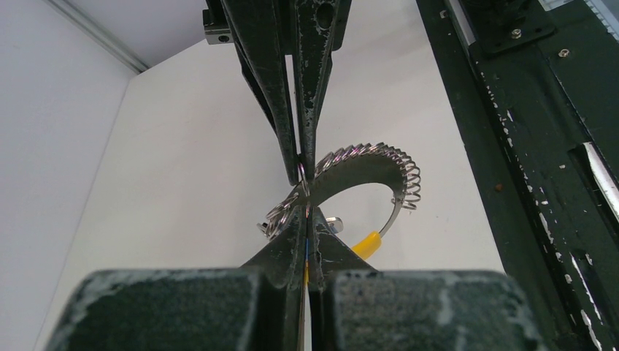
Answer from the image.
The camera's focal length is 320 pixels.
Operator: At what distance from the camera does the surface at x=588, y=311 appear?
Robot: ~23.3 centimetres
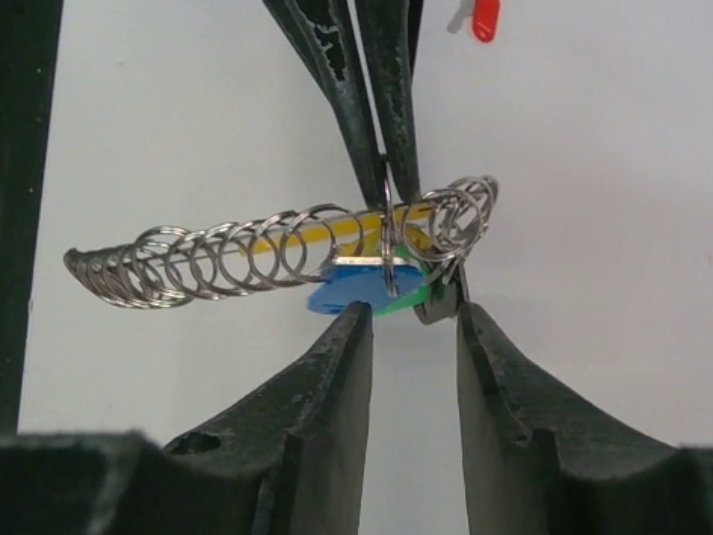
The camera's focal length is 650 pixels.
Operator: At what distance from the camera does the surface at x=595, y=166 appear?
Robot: ~51.5 centimetres
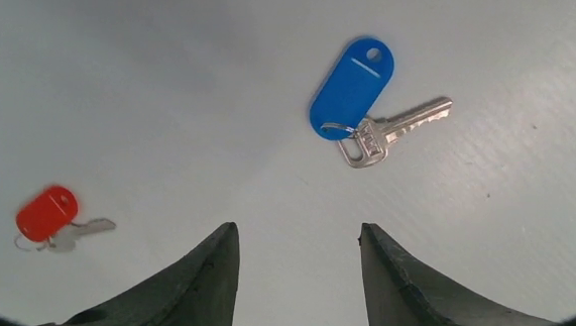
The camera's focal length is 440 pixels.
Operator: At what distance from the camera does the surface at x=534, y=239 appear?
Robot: ~20.7 centimetres
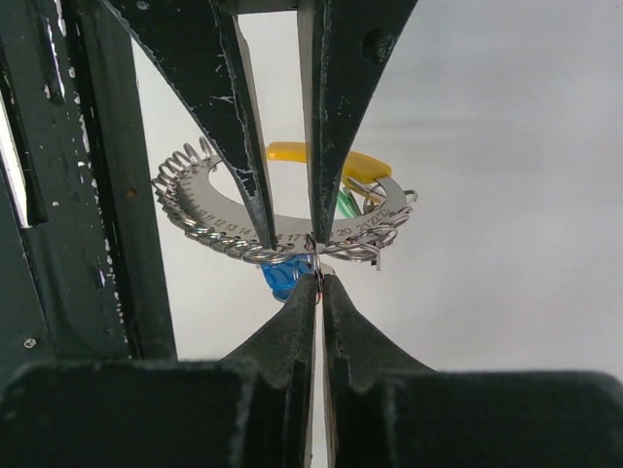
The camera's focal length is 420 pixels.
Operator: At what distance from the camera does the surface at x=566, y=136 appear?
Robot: ~40.2 centimetres
